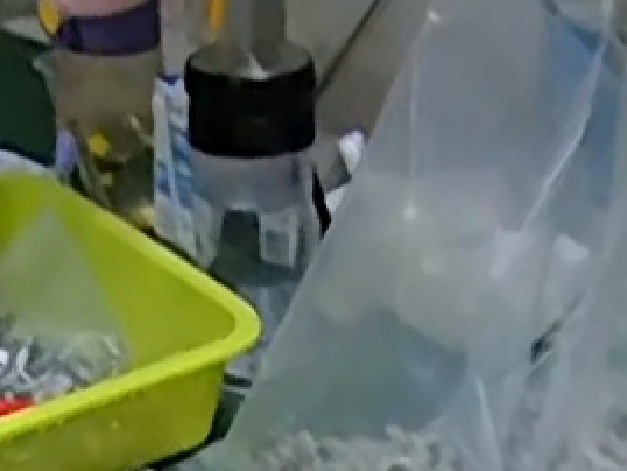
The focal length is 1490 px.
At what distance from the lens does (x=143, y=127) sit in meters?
1.033

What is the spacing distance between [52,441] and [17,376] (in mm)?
117

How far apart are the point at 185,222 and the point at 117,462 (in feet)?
1.057

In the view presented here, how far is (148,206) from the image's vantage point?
1.053 m

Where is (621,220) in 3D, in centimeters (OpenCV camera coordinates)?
(18.2, -0.9, 87.7)

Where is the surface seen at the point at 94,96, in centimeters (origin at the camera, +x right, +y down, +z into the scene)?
(-15.1, -9.5, 103.8)

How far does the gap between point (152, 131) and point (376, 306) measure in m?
0.231

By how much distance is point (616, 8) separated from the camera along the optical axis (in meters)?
0.928

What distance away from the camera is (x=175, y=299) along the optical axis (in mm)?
813

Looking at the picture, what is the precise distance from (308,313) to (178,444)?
157mm

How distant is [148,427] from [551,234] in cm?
23.5

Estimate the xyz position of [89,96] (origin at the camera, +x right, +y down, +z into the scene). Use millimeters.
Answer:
(-154, -95, 1038)

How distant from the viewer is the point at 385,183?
39.59 inches

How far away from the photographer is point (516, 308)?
2.401 feet

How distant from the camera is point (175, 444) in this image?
77.4cm

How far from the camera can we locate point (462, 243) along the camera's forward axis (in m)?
0.944

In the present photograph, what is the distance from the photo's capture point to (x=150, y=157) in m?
1.034
